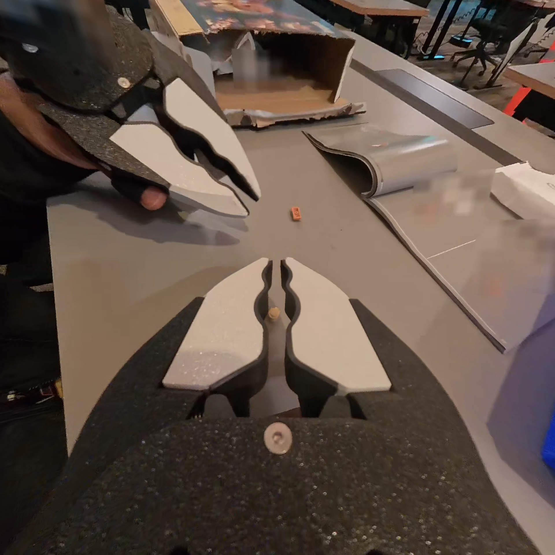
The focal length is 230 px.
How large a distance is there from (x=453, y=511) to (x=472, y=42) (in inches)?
257.68

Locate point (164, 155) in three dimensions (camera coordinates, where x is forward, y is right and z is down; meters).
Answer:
(0.149, -0.072, -0.078)

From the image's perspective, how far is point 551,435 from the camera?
0.15 meters

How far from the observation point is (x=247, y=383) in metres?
0.07

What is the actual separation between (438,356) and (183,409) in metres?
0.19

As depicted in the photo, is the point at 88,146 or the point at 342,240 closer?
the point at 88,146

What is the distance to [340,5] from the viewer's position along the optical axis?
1846 mm

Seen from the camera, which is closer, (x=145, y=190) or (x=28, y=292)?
(x=145, y=190)

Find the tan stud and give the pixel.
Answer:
[274,314]

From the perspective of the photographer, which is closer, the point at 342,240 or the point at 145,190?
the point at 145,190

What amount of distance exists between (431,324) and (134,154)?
24.9cm

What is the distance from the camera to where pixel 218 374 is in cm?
6.6

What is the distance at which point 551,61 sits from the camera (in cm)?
203.8

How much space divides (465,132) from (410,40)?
2747 mm

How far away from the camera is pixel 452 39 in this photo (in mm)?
3913

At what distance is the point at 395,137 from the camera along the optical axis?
31.8 cm

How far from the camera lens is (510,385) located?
0.17 meters

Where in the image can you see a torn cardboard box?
(270,90)

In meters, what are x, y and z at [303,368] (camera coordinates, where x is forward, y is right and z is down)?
(0.069, 0.008, 0.027)
